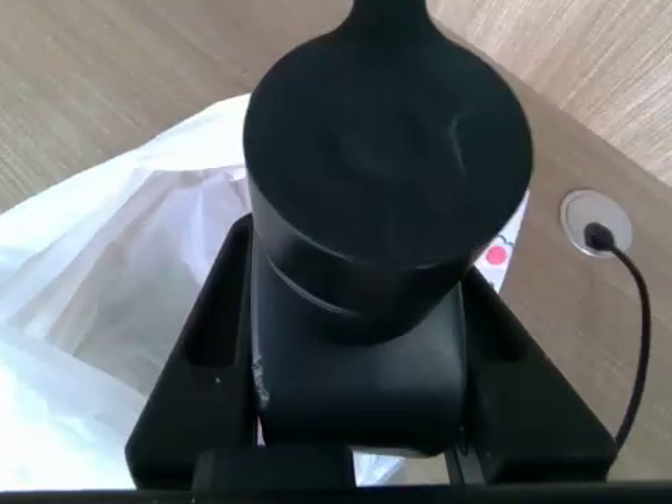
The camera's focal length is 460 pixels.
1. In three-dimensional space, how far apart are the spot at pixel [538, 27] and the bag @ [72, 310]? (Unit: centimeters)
36.7 centimeters
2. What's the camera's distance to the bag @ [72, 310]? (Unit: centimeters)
27.1 centimeters
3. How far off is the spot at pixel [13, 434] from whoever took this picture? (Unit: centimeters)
19.8 centimeters
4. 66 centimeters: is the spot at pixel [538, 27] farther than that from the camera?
no
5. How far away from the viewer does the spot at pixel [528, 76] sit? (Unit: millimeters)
368 millimeters
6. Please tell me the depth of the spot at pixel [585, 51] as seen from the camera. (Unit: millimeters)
321 millimeters
